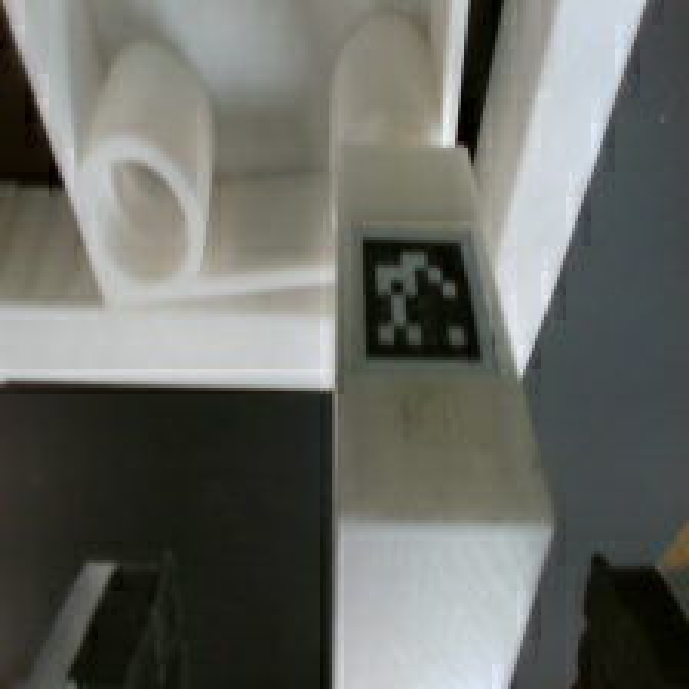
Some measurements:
From the camera's viewpoint, the farther of the surface at x=462, y=241 and the surface at x=23, y=109 is the surface at x=23, y=109.
How much farther the surface at x=330, y=579 is than the surface at x=395, y=573 from the camera: 225 mm.
The extra depth of the surface at x=644, y=302 over the surface at x=456, y=367 is 117 mm.
From the viewpoint of this photo, the surface at x=413, y=426 is 75 mm away.
As the crow flies, the surface at x=462, y=241 to the surface at x=330, y=579 is 223 mm.
